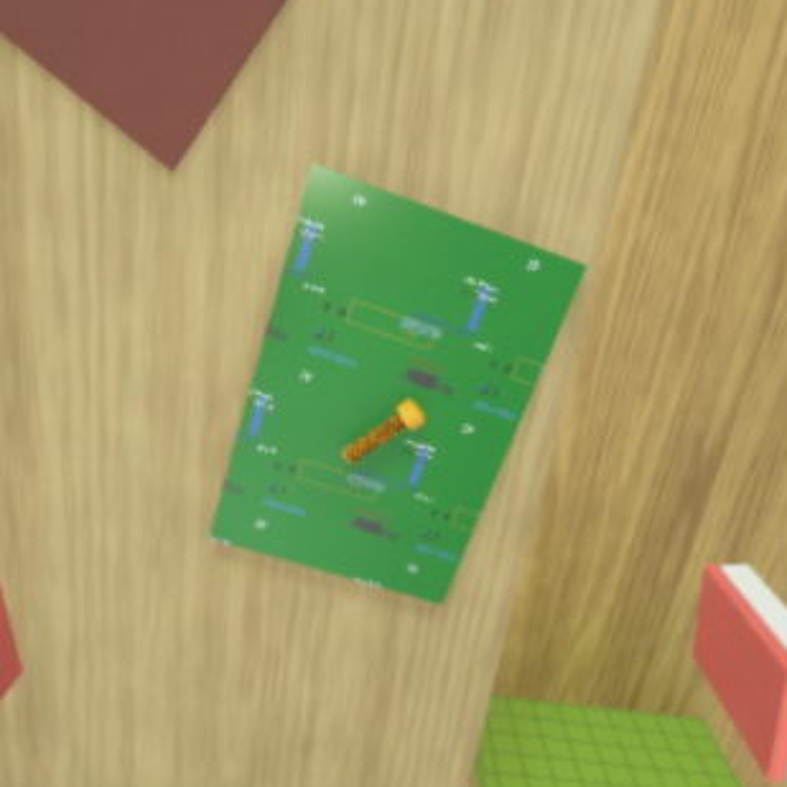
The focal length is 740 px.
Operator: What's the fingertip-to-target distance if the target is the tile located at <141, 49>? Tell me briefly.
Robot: 13.6 inches, roughly.
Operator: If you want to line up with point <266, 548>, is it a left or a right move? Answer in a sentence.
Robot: The answer is left.
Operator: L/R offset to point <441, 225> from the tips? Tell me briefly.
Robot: 1.1 inches to the right to line up with point <441, 225>.
